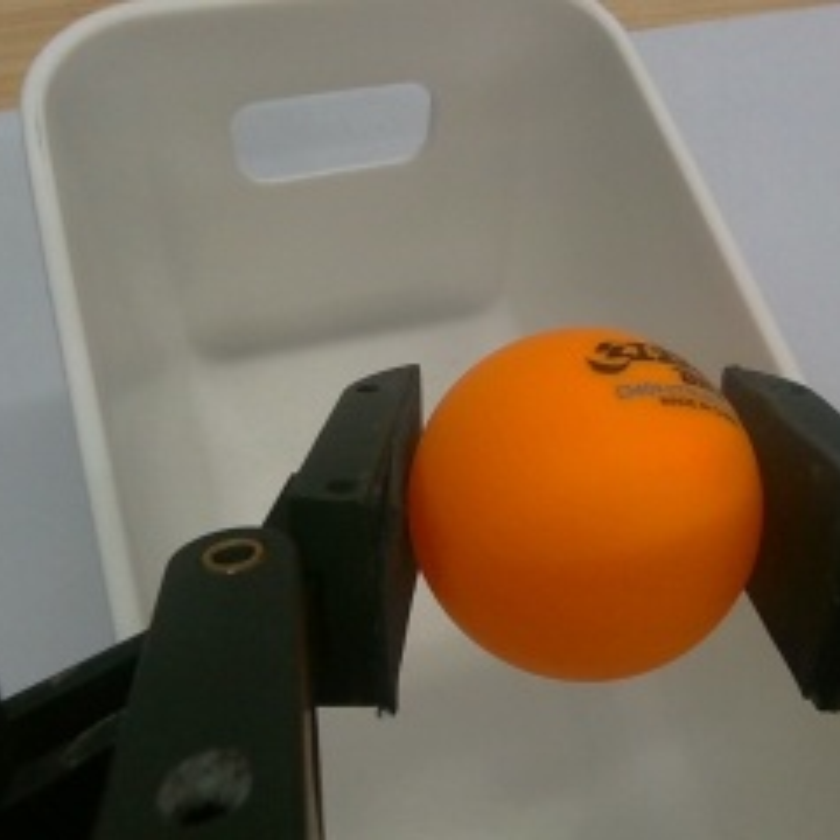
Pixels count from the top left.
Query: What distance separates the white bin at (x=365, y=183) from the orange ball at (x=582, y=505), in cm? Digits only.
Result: 12
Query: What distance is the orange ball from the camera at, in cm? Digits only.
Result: 8
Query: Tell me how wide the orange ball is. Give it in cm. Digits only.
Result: 4
